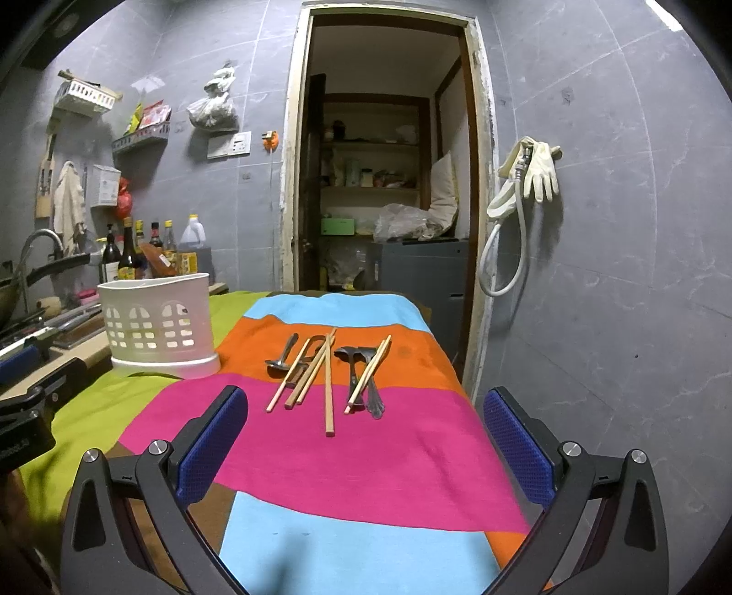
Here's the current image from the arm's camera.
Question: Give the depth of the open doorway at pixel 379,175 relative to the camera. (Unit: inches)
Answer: 81.5 inches.

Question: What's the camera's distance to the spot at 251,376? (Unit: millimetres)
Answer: 325 millimetres.

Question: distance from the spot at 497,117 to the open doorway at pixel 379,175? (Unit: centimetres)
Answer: 136.6 centimetres.

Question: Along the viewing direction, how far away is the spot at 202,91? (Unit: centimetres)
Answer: 72.5 centimetres.

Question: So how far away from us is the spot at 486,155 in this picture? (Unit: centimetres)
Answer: 86.2 centimetres.

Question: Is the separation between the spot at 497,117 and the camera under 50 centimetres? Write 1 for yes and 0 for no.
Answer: 0

